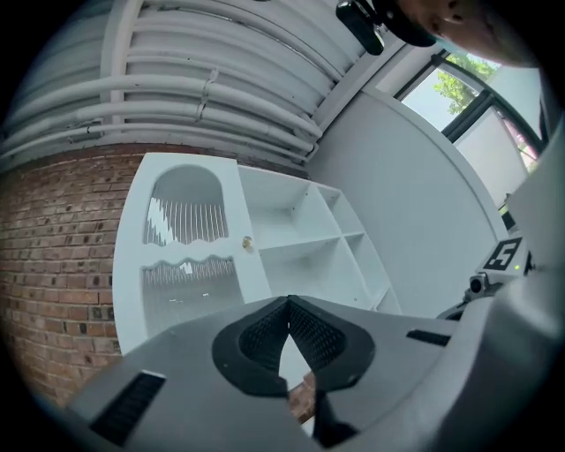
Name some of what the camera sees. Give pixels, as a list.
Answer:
- window (467, 107)

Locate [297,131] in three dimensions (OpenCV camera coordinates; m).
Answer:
(0.154, -1.032, 1.274)

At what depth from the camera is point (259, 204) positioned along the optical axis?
2.244 ft

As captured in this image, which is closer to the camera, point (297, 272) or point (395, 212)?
point (297, 272)

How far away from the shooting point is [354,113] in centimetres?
96.7

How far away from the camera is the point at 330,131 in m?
1.21

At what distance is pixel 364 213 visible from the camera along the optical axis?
1009 mm

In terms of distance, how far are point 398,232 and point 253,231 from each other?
993 mm

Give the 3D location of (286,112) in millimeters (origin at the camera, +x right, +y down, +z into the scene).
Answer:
(19, -848, 815)

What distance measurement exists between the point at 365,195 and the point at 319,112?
1.00 metres

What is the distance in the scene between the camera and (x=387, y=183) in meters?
0.85

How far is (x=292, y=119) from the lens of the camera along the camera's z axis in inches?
33.97

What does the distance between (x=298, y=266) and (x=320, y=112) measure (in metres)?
1.50

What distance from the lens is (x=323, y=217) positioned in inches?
24.43

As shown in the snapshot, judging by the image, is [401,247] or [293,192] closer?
[293,192]

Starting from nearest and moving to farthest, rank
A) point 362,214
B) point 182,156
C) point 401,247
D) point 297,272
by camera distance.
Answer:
point 182,156, point 297,272, point 401,247, point 362,214

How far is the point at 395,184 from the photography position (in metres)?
0.80

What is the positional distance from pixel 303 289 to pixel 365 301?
0.926 ft
